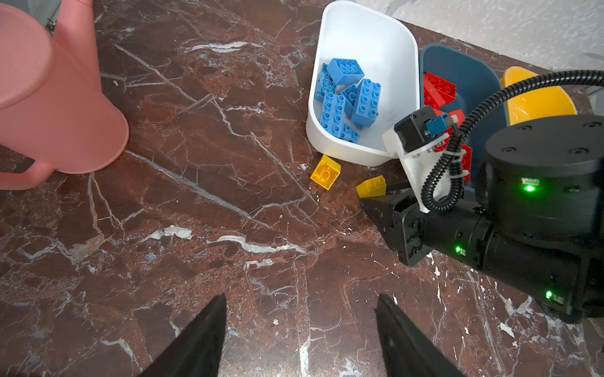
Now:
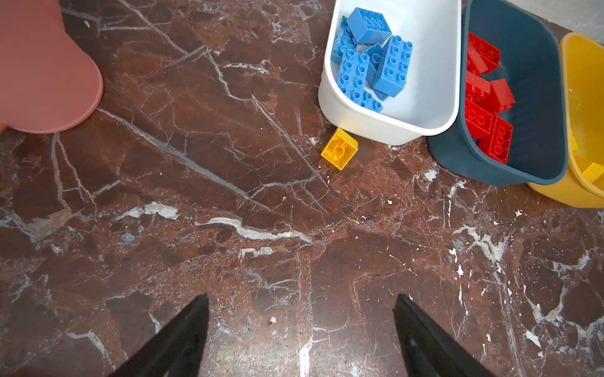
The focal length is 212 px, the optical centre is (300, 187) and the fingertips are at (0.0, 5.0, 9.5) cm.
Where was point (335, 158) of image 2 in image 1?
[322, 180]
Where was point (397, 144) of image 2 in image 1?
[374, 165]
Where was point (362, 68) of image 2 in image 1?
[340, 107]
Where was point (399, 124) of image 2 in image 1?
[370, 152]
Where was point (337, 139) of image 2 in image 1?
[323, 164]
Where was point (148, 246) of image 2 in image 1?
[168, 263]
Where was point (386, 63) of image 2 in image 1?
[359, 101]
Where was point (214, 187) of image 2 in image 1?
[222, 210]
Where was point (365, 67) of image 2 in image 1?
[342, 105]
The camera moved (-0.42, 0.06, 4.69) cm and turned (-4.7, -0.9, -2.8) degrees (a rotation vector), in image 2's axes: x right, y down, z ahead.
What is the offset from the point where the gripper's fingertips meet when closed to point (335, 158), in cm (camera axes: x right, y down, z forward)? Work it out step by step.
Same point in image 1: (322, 180)
Lens distortion: small
Without the rotation = (322, 180) rotated by (4.7, 0.9, 2.8) degrees = (326, 164)
Shift in x = 326 − 335 = -9 px, too small to triangulate
Estimated depth ≈ 26.0 cm
Right of the camera ≈ 4.4 cm
Down from the camera ≈ -3.4 cm
Offset = (right, down, depth) − fingertips = (4.4, -3.4, 26.0) − (0.0, 5.0, 9.5) = (4.4, -8.4, 16.5) cm
Would the fingertips close on that exact spot? no
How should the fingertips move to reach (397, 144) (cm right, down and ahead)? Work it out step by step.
Same point in image 1: (374, 165)
Lens distortion: small
Without the rotation = (374, 165) rotated by (4.7, 0.9, 2.8) degrees = (380, 151)
Shift in x = 380 − 397 = -17 px
Pixels from centre = 380 − 300 = 80 px
Depth = (focal length × move right − pixels from centre × move ahead) ÷ shift = (212 × (-0.42) − 80 × 4.69) ÷ (-17) = (-89.04 − 375.2) ÷ (-17) = -464.24 ÷ (-17) = 27.3 cm
Right of the camera ≈ 12.5 cm
Down from the camera ≈ -5.3 cm
Offset = (right, down, depth) − fingertips = (12.5, -5.3, 27.3) − (0.0, 5.0, 9.5) = (12.5, -10.3, 17.8) cm
Would the fingertips close on that exact spot? no
